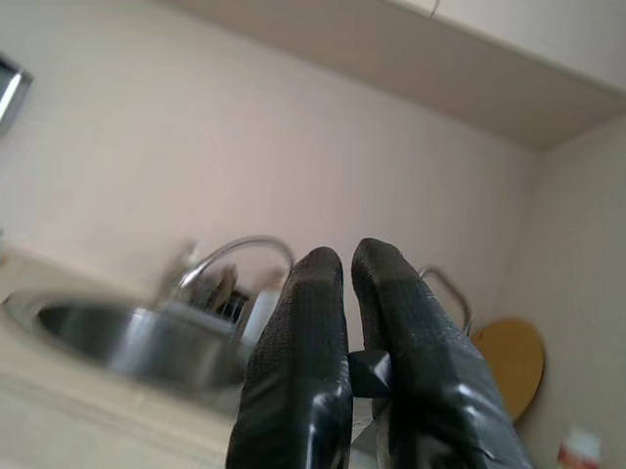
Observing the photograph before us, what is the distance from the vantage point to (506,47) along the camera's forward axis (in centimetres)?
83.6

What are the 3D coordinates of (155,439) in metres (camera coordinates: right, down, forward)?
(-0.165, 0.219, 0.414)

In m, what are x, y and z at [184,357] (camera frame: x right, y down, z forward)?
(-0.278, 0.275, 0.857)

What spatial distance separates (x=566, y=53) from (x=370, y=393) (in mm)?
1025

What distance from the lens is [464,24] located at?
0.820 m

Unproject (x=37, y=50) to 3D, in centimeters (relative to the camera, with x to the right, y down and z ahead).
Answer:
(-67.9, -44.3, 97.8)

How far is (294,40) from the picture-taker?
0.974 m

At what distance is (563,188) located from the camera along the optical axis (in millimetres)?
954

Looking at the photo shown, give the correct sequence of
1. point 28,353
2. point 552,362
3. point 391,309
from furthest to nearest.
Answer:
point 552,362 → point 28,353 → point 391,309

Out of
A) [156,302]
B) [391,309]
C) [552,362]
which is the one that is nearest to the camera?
[391,309]

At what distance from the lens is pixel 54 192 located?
3.117 ft

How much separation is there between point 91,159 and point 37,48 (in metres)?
0.310

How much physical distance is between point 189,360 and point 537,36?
101.5cm

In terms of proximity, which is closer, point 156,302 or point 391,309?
point 391,309

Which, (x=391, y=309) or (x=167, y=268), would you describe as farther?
(x=167, y=268)

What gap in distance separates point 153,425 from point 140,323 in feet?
1.535

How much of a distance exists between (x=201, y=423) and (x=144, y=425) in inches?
2.76

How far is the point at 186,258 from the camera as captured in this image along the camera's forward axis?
0.934 metres

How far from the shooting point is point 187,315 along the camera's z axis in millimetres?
904

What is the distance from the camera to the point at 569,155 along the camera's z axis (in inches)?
38.89

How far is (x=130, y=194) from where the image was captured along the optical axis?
0.968 metres

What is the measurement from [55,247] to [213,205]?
1.258ft

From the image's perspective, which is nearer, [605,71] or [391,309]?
[391,309]
